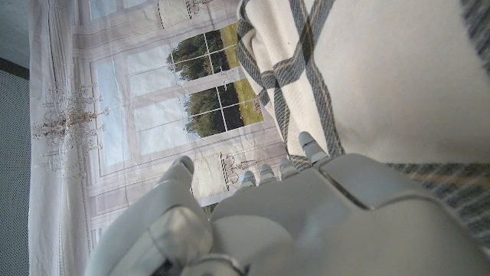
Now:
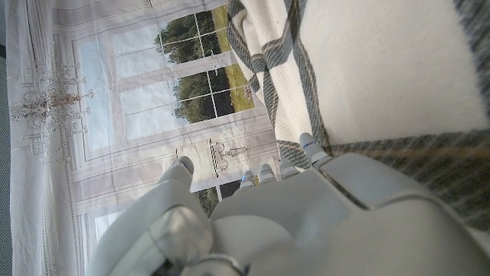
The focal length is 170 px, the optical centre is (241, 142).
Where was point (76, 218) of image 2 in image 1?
[91, 233]
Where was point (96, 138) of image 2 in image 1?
[111, 154]
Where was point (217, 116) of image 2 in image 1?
[226, 129]
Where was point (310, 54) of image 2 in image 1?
[324, 75]
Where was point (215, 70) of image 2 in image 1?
[224, 86]
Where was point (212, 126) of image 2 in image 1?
[222, 140]
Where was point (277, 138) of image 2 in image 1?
[290, 152]
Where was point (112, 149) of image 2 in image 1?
[126, 165]
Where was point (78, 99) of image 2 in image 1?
[94, 116]
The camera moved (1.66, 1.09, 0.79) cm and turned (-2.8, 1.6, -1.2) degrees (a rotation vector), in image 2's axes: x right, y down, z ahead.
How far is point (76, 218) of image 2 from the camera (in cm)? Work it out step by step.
Same point in image 1: (91, 233)
Lens distortion: small, but non-square pixels can throw off triangulation
Estimated depth ≈ 50.7 cm
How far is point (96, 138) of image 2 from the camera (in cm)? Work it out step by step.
Same point in image 1: (111, 154)
Lens distortion: small
Corrected for the turn = (111, 154) rotated by (2.8, -1.6, 1.2) degrees = (103, 143)
Disparity in x = 103 − 96 = 7 px, too small to triangulate
Estimated depth ≈ 53.5 cm
